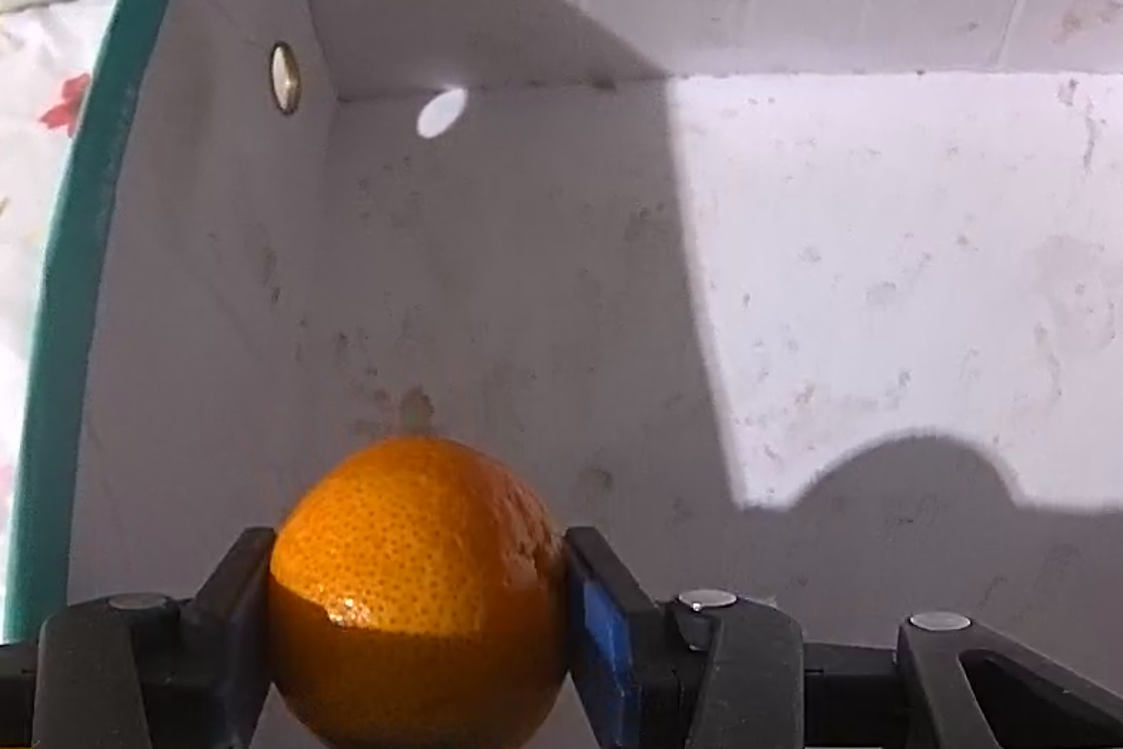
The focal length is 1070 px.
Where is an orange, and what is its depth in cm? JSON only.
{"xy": [414, 574], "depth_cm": 11.6}
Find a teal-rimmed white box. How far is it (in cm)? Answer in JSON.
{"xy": [835, 161], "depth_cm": 27.7}
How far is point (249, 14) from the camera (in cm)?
24.9
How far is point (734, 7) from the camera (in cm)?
27.5
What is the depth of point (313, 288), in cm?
28.2
